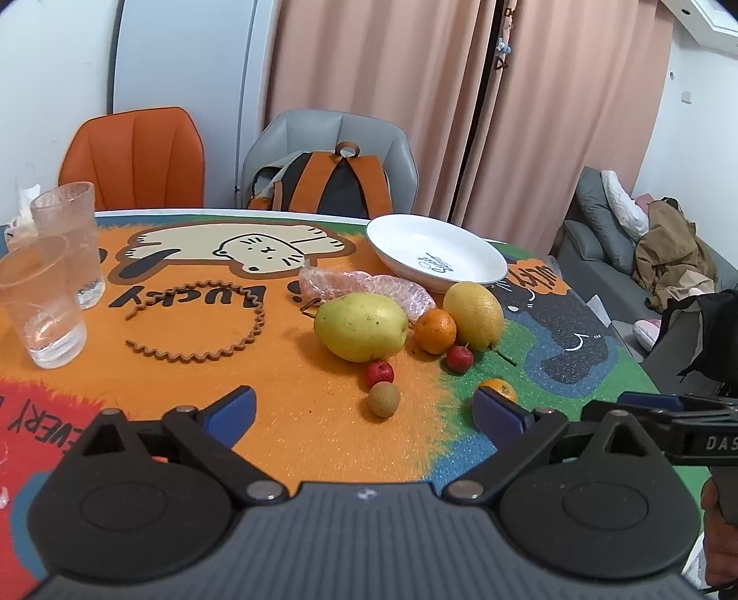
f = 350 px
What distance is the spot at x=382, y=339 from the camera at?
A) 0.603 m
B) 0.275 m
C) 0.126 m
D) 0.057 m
B
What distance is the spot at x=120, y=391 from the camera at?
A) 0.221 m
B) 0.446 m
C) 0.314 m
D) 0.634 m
A
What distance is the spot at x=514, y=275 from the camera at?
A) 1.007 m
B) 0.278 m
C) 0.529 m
C
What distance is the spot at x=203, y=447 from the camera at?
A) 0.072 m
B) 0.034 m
A
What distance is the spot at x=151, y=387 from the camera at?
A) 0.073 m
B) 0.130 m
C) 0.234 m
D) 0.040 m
C
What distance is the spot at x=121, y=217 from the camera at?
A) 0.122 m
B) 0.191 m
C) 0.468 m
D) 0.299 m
C
